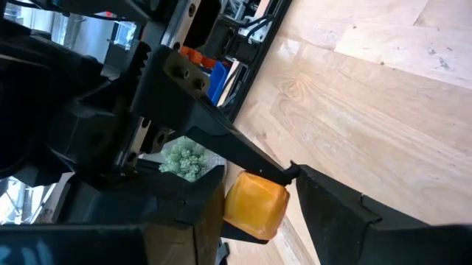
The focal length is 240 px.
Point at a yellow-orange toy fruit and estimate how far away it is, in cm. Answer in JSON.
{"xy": [254, 206], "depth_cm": 9.6}
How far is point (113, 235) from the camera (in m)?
0.033
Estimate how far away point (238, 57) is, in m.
0.542
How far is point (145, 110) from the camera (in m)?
0.097
